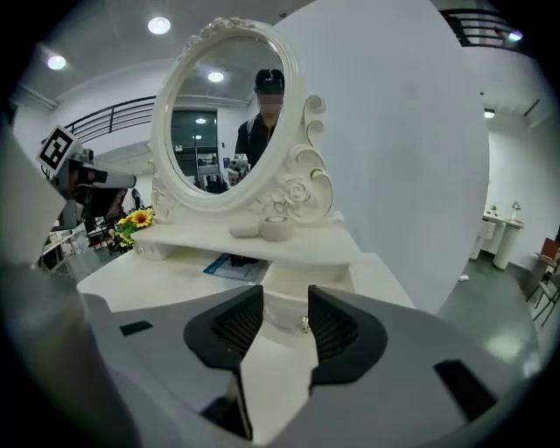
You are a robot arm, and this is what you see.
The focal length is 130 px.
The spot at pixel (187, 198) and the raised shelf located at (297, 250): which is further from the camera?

spot at pixel (187, 198)

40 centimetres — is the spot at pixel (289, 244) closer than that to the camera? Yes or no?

Yes

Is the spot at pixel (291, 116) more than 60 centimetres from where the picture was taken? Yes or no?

No

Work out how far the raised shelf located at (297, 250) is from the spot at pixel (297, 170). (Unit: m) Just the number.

0.183

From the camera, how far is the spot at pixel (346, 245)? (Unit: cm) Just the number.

24.3

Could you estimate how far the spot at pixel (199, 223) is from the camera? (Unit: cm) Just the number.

38.9

